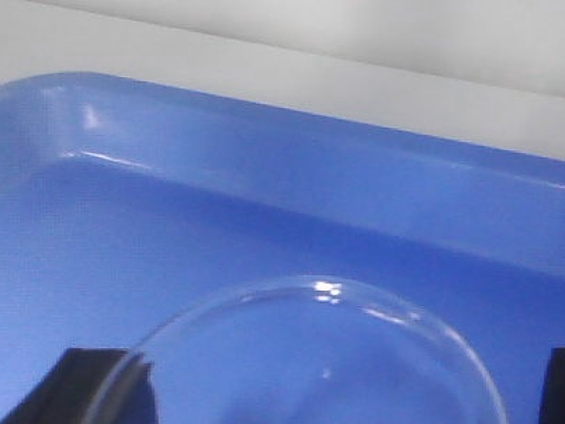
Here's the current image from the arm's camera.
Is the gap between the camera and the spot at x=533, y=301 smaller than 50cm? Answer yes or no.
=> Yes.
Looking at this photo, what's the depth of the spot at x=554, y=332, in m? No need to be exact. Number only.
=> 0.21
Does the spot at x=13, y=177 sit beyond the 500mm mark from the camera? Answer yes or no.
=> No.
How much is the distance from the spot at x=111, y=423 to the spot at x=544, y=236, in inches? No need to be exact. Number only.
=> 7
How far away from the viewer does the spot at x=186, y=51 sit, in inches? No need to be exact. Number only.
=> 16
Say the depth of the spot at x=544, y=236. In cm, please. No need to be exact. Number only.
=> 23
